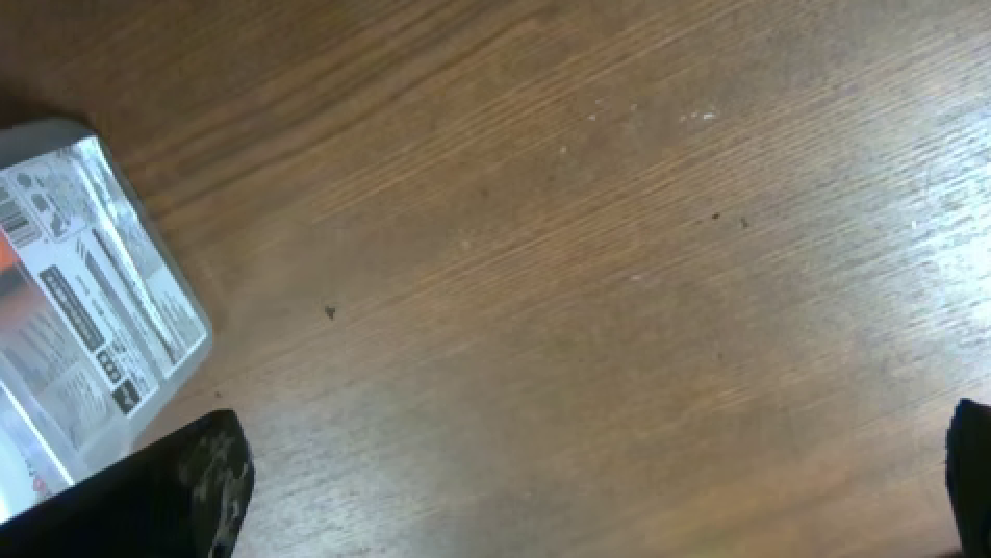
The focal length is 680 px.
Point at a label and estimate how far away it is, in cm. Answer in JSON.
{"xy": [59, 205], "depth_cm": 22.9}
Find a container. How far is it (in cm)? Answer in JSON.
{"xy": [63, 332], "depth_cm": 20.8}
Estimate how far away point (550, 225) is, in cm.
27.1
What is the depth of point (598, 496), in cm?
31.9
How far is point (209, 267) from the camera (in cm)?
28.3
